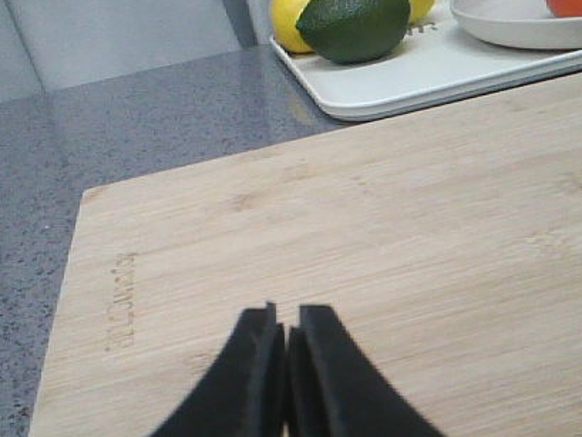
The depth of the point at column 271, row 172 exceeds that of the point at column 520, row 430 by 16.9 centimeters.
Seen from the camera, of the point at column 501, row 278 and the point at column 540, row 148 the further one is the point at column 540, row 148.
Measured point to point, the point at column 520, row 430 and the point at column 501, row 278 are 6.7 centimeters apart.
